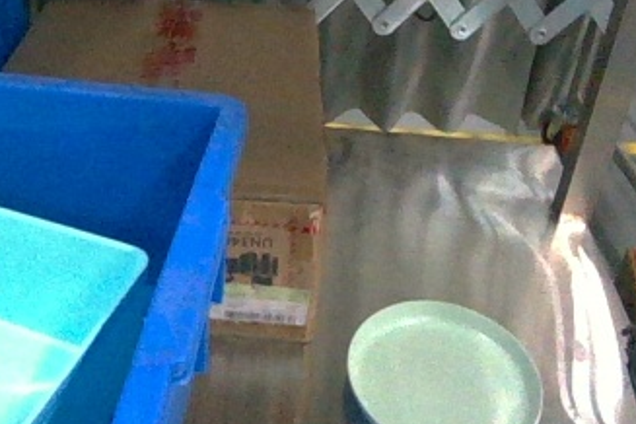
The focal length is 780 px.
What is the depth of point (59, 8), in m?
1.069
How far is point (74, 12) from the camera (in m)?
1.056
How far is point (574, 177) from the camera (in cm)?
94.3
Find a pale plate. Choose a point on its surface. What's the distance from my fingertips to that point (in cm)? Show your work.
Where the fingertips would meet: at (301, 300), depth: about 10.1 cm
Pale plate: at (448, 378), depth: about 77.8 cm
Forward = object depth - fingertip depth = 77.8 - 10.1 = 67.7 cm
Right of the fingertips: about 20.8 cm
Down from the fingertips: about 23.2 cm
Total distance = sqrt(forward^2 + right^2 + down^2) = sqrt(67.7^2 + 20.8^2 + 23.2^2) = 74.5 cm
